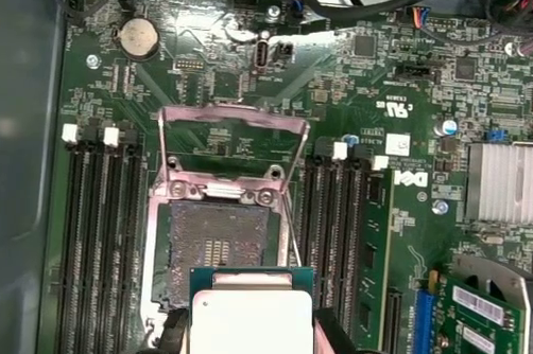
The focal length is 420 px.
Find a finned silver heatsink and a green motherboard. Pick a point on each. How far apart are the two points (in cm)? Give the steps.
Finned silver heatsink: at (512, 189), depth ≈ 22.1 cm
Green motherboard: at (378, 89), depth ≈ 23.2 cm
Gap in the image plane ≈ 8.7 cm
Depth gap = 23.2 - 22.1 = 1.1 cm
Straight-line distance = √(gap in the image plane² + depth gap²) = √(8.7² + 1.1²) = 8.8 cm
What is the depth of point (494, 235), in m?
0.23
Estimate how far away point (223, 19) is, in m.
0.23
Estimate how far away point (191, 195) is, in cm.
22.4
